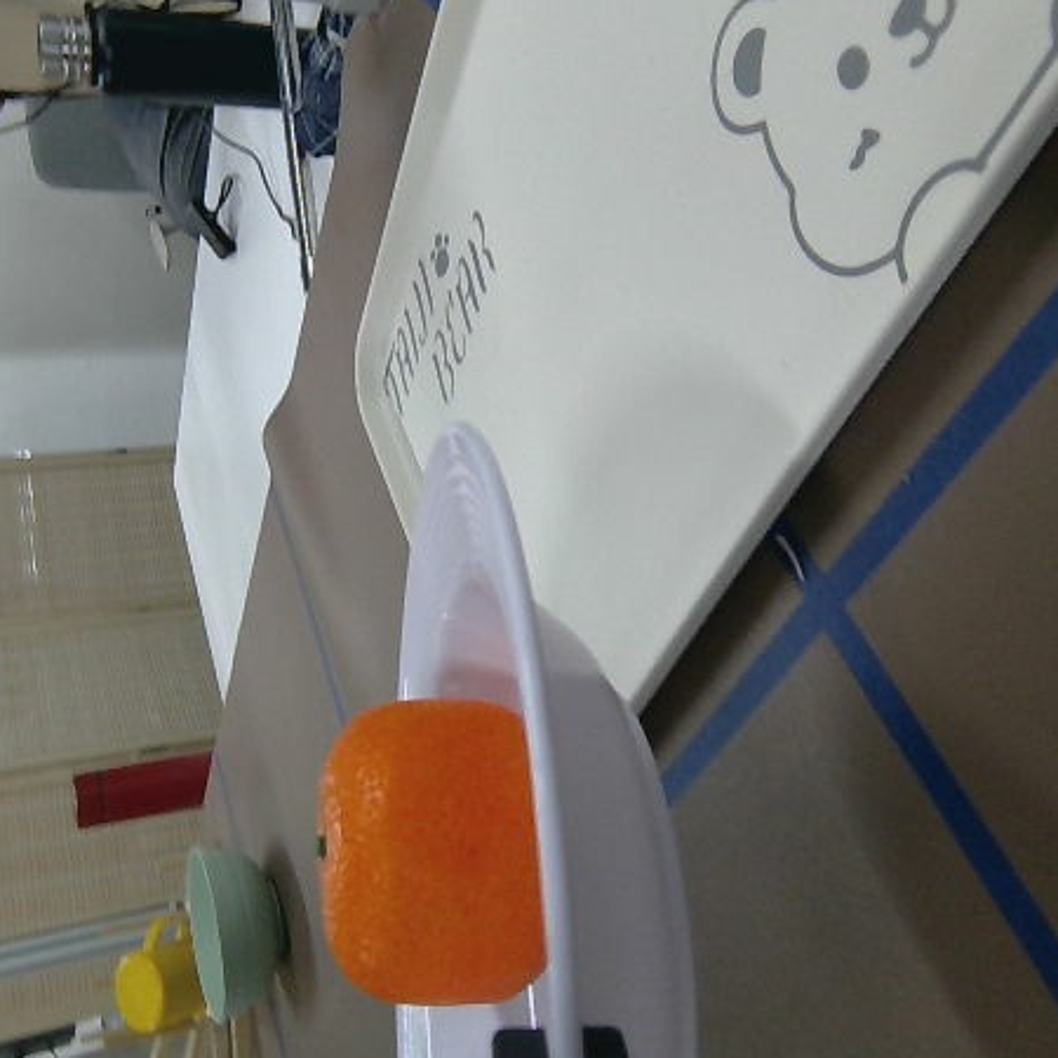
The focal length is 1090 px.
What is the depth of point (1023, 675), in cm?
23.2
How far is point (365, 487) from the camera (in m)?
0.609
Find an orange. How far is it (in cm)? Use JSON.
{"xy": [426, 791], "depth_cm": 19.0}
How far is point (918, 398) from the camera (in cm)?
25.1
